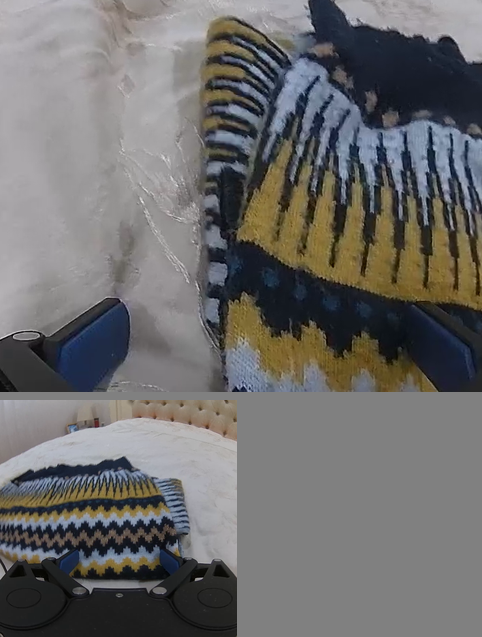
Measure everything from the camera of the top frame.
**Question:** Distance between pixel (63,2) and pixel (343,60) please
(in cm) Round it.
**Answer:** 13

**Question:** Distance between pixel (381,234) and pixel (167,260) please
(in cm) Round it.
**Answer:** 7

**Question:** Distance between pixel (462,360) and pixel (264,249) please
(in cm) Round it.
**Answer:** 7

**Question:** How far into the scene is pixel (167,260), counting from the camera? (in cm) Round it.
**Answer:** 16

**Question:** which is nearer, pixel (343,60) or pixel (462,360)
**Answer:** pixel (462,360)

